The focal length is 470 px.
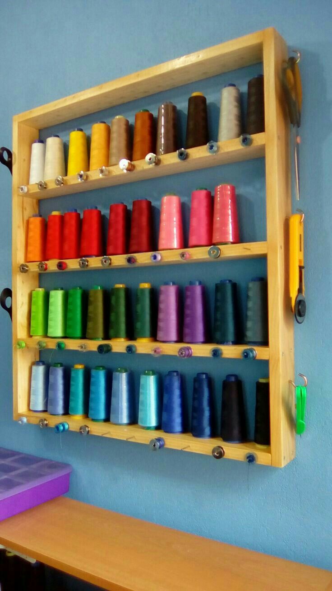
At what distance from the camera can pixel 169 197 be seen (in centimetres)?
119

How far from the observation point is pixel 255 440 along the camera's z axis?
1073 mm

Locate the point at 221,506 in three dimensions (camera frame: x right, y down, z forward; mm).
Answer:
(142, 539, 1190)

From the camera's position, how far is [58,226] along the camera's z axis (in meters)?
1.41

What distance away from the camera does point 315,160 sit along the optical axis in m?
1.08

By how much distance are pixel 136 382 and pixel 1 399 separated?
2.11 feet

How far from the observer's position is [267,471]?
1.13m

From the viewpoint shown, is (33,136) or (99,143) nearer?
(99,143)

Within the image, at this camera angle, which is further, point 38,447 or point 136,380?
point 38,447

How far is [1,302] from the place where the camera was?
1496 millimetres

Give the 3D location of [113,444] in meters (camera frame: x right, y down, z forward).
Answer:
(-0.16, 0.44, 1.39)

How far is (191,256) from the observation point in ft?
3.68

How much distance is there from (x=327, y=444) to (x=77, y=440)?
77 centimetres

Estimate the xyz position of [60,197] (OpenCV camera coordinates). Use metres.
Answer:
(-0.35, -0.32, 1.54)

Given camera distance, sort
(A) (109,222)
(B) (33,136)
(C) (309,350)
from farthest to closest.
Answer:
(B) (33,136), (A) (109,222), (C) (309,350)

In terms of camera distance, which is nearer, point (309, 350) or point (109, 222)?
point (309, 350)

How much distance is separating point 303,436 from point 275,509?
0.64 feet

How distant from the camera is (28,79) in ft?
5.44

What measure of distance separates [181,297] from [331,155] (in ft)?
1.65

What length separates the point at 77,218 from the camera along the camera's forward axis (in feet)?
4.54

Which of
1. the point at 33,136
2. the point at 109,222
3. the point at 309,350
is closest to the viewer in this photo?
the point at 309,350

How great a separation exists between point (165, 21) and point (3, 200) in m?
0.84

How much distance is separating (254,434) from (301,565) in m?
0.30
